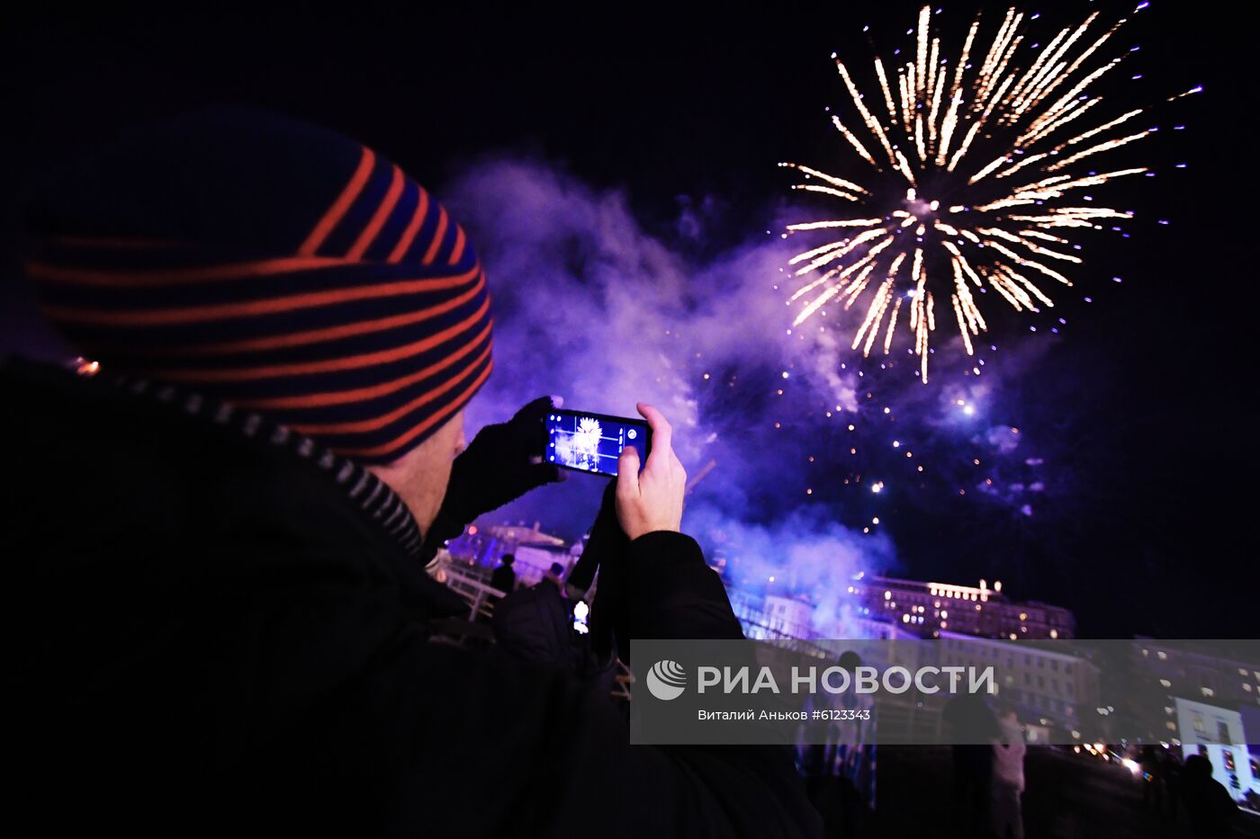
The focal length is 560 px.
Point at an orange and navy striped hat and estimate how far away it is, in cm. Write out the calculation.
Location: (270, 276)
Endpoints: (40, 200), (489, 352)
Size in pixels = sqrt((489 - 40)^2 + (352 - 200)^2) = 474 px
True size ≈ 20.3 cm
Depth = focal length * true size / size in pixels = 560 * 20.3 / 474 = 24.0 cm
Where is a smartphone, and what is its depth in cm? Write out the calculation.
Location: (594, 440)
Endpoints: (547, 439), (651, 441)
Size in pixels = sqrt((651 - 547)^2 + (441 - 439)^2) = 104 px
True size ≈ 13.0 cm
Depth = focal length * true size / size in pixels = 560 * 13.0 / 104 = 70.0 cm
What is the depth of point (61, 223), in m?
0.222
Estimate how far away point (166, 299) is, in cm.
22.3
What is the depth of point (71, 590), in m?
0.189
